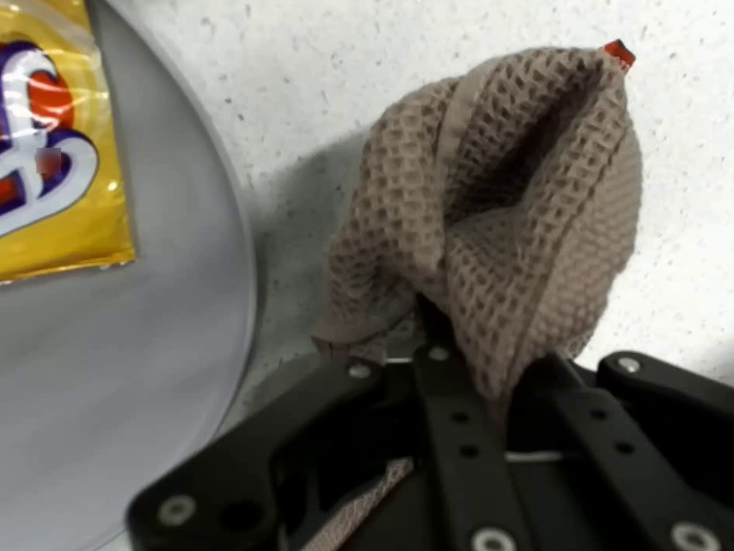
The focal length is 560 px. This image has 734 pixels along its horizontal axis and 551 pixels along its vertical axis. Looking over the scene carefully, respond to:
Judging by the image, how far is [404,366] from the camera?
0.409ft

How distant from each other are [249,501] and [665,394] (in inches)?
3.15

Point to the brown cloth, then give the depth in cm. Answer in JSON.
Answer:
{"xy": [548, 230], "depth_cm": 11.8}

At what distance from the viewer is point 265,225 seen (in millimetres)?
215

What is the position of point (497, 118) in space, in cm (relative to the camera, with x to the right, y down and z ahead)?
(3.0, -3.7, 13.2)

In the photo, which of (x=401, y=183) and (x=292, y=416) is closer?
(x=292, y=416)

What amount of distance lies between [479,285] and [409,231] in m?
0.021

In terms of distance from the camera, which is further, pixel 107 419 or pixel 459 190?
pixel 107 419

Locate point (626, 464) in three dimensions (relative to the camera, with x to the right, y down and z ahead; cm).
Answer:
(3.8, 2.8, 8.5)

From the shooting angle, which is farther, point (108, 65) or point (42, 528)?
point (42, 528)

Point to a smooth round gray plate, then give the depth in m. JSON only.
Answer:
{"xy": [185, 346], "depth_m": 0.218}

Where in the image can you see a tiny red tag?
(618, 53)

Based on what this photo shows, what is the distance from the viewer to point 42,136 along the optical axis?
0.522 feet

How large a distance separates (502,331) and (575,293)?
0.018 meters

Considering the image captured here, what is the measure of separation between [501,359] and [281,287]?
0.420ft

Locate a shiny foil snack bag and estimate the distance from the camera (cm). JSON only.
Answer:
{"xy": [8, 175], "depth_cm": 15.4}

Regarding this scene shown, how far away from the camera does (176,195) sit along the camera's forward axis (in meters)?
0.191

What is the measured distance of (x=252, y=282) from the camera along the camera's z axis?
0.208 metres

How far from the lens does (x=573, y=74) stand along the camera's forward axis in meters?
0.125

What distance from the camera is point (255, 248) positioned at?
0.712ft

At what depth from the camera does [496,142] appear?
0.136 m
